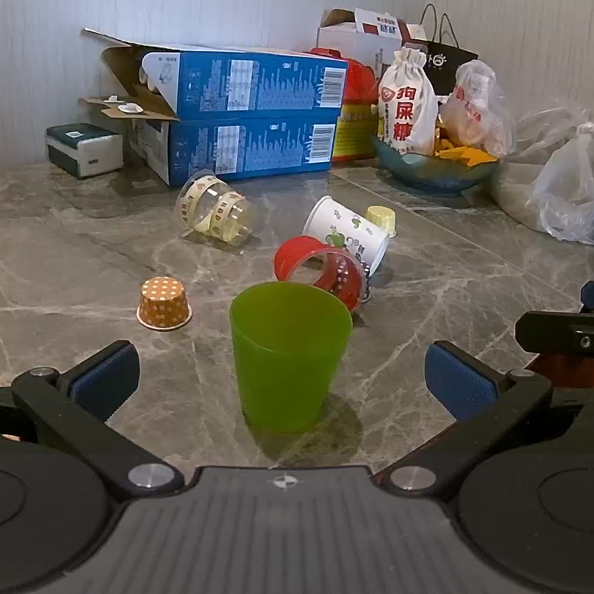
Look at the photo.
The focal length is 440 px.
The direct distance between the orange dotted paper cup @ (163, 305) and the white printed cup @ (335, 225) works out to 0.199 m.
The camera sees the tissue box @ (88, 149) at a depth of 0.659 m.
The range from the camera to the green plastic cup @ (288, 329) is 0.294 m.
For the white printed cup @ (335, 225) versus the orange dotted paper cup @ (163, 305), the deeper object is the white printed cup.
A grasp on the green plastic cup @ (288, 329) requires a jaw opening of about 0.066 m.
